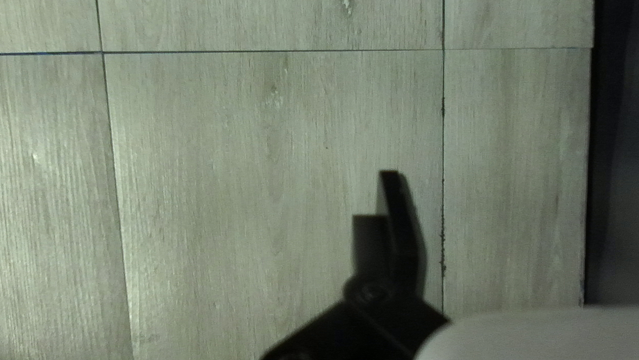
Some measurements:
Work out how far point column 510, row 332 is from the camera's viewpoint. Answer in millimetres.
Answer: 78 mm
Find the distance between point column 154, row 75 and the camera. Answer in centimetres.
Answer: 46.9 cm
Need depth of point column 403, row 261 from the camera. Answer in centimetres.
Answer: 11.0 cm
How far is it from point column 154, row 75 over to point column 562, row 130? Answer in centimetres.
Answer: 40.1 cm
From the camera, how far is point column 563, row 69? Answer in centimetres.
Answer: 53.2 cm
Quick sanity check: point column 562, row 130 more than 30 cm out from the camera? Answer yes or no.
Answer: Yes
